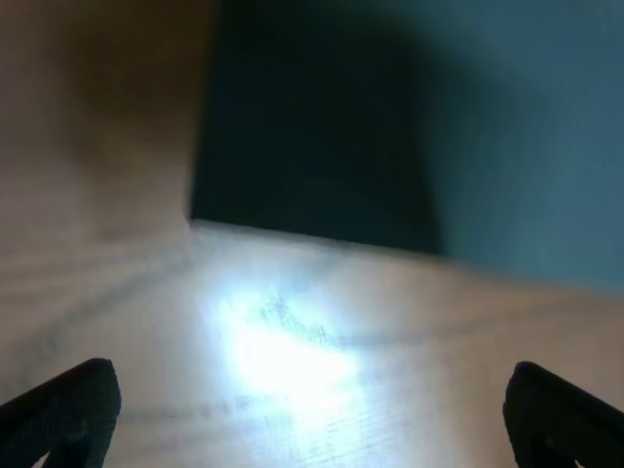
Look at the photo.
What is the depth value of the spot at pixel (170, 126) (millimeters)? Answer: 159
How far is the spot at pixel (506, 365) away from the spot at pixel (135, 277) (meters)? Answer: 0.185
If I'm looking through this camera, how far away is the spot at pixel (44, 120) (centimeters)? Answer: 15.0
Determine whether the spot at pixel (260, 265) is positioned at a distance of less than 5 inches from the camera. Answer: nope
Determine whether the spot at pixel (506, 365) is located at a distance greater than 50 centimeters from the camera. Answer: nope
